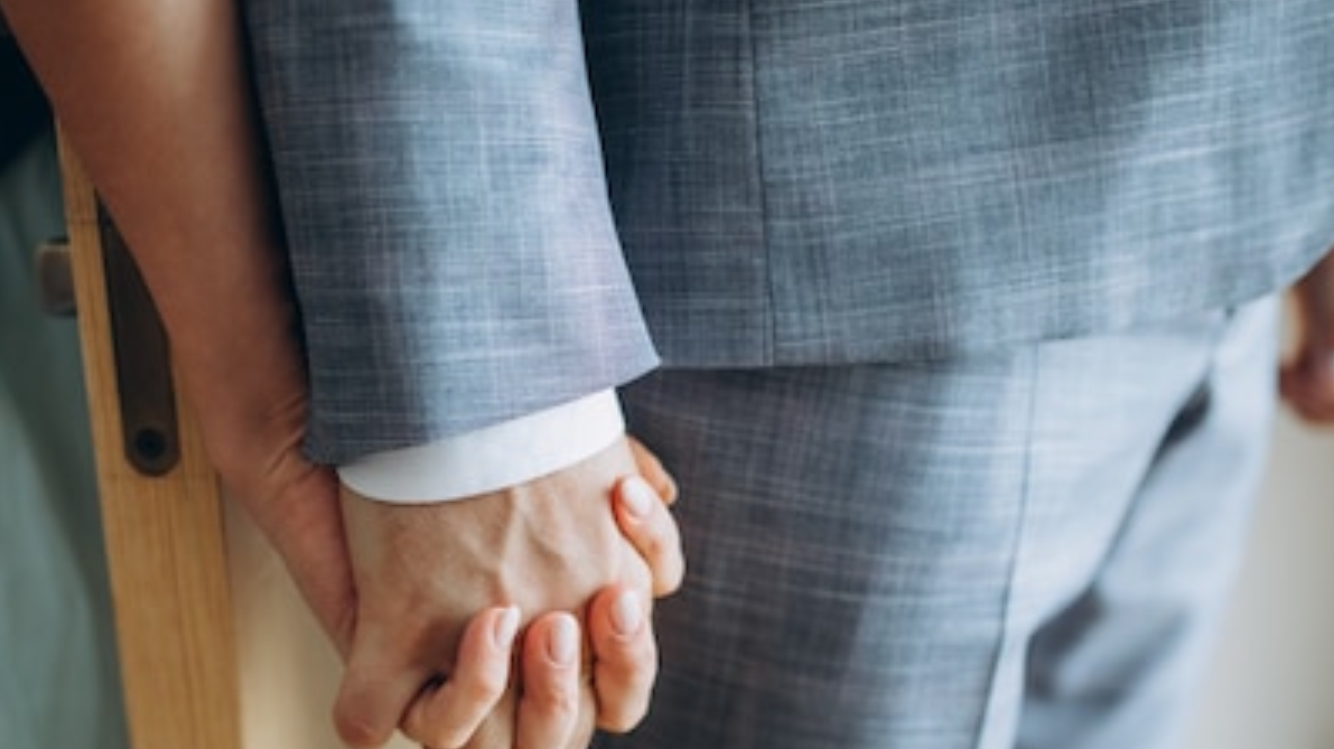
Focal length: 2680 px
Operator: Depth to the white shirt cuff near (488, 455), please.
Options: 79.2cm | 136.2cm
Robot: 79.2cm
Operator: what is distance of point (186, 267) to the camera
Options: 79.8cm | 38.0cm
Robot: 79.8cm
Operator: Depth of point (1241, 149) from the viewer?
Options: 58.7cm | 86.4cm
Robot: 86.4cm
